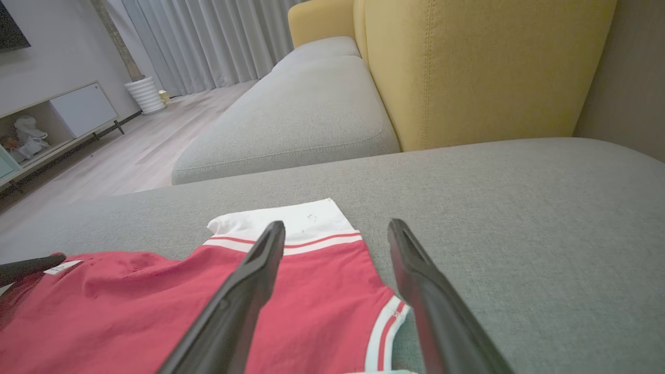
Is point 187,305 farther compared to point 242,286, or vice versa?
point 187,305

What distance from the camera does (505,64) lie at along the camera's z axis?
0.389 metres

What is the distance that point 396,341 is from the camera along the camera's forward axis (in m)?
0.170

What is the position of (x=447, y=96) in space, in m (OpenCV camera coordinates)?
(0.195, -0.191, 0.433)

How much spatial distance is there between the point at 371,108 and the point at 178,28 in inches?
149.98

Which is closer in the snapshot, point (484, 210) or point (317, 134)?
point (484, 210)

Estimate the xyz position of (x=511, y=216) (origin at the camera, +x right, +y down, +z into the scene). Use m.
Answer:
(0.168, 0.008, 0.238)

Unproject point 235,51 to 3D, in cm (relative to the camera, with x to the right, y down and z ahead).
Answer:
(-127.3, -204.8, 329.0)

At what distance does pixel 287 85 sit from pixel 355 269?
876 millimetres

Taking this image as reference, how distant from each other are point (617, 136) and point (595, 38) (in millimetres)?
158

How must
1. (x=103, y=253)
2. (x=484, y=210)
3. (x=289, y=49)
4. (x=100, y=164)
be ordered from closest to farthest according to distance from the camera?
1. (x=484, y=210)
2. (x=103, y=253)
3. (x=100, y=164)
4. (x=289, y=49)

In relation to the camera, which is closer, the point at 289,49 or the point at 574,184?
the point at 574,184

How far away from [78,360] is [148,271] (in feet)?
0.257

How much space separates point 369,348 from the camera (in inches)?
6.14

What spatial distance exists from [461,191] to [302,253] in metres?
0.184

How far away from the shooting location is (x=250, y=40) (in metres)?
3.209

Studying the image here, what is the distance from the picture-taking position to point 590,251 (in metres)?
0.196

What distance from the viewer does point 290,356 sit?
0.162 m

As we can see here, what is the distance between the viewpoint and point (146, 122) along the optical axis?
264.7cm

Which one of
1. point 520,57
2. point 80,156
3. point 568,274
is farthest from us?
point 80,156

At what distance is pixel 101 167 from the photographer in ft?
5.882

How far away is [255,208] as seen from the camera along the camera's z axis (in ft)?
1.047

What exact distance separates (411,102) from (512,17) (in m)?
0.189
